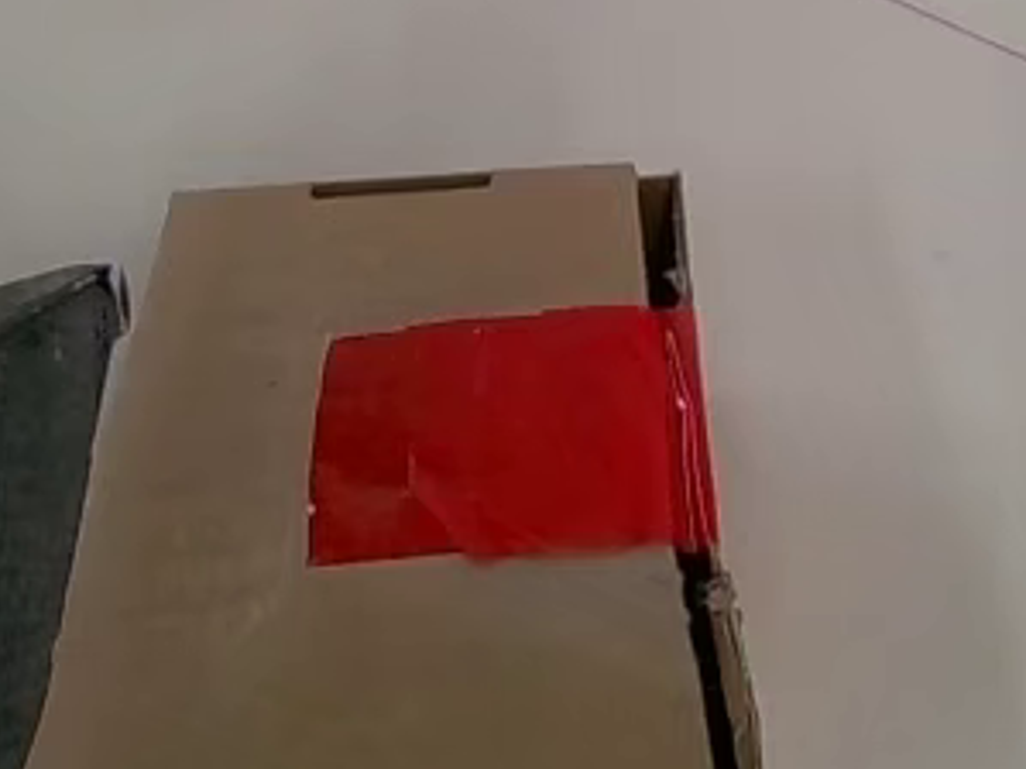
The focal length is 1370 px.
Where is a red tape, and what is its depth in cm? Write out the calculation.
Location: (492, 437)
Endpoints: (314, 445), (702, 424)
Size in pixels = √((702 − 314)² + (445 − 424)²) = 389 px
Real size ≈ 5.9 cm
Depth = focal length × real size / size in pixels = 1370 × 5.9 / 389 = 20.8 cm
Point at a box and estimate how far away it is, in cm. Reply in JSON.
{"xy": [399, 726], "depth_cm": 17.1}
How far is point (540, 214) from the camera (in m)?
0.246
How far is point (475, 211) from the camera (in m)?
0.248
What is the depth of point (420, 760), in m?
0.168
